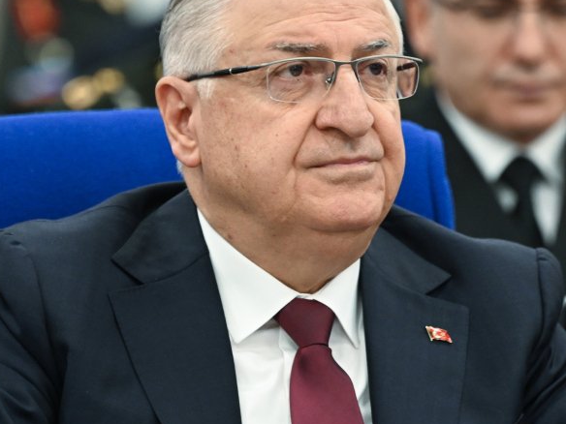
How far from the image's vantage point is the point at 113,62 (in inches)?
406

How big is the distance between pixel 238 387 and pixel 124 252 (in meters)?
0.23

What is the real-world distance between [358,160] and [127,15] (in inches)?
331

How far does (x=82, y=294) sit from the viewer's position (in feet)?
16.4

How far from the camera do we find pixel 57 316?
494cm

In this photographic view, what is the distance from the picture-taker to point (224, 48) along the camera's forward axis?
16.9ft

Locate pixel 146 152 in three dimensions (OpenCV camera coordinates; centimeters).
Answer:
(-18, -8, 561)

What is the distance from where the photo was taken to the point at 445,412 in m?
5.05

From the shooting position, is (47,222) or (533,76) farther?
(533,76)

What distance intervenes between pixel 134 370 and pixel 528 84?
3.38 m

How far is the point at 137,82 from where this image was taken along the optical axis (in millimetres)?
9430

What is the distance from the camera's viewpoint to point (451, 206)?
5742 mm

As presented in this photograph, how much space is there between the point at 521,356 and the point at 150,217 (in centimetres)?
50

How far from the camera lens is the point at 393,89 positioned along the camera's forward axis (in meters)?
5.26

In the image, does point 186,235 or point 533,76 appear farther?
point 533,76

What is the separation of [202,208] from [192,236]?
8 centimetres

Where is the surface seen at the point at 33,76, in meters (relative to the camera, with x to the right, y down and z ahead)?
(-0.74, -0.40, 12.40)

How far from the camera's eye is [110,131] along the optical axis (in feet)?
18.4

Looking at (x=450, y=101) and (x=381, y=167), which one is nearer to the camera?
(x=381, y=167)

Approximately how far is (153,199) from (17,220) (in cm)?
18

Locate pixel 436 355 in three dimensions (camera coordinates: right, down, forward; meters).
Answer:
(0.19, 0.18, 5.14)
